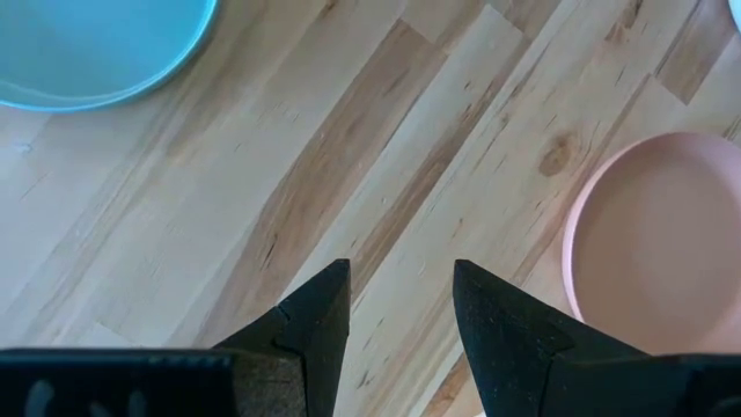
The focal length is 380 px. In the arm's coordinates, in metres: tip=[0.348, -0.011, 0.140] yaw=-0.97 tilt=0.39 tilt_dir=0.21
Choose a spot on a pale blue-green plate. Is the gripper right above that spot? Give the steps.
Pale blue-green plate: pixel (90, 51)
Spot straight below the gripper: (355, 241)
Error right in the picture ≈ -0.162 m
Error up in the picture ≈ 0.119 m
Picture right, in the arm's axes = (cos(yaw), sin(yaw)) = (cos(-0.97), sin(-0.97)) = (0.565, -0.825)
Picture up, in the arm's axes = (-sin(yaw), cos(yaw)) = (0.825, 0.565)
Move = error right × picture right + error up × picture up = -0.162 × (0.565, -0.825) + 0.119 × (0.825, 0.565) = (0.007, 0.201) m
Goal = tip + move = (0.348, -0.011) + (0.007, 0.201) = (0.355, 0.190) m
Length of the move = √(0.007² + 0.201²) = 0.201 m
Lined up (within 0.02 m)? 0.201 ≥ 0.02, so no
